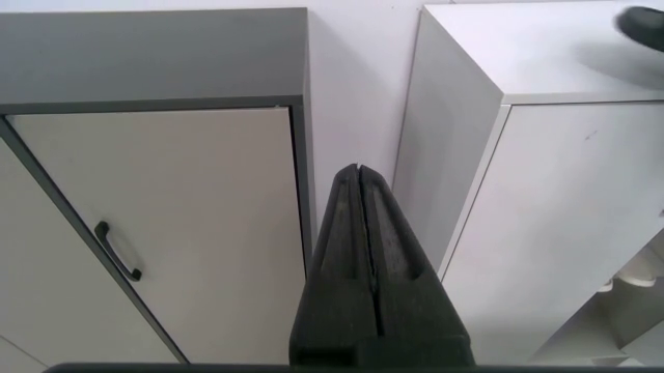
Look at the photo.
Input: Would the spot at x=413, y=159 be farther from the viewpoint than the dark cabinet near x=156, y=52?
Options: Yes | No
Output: Yes
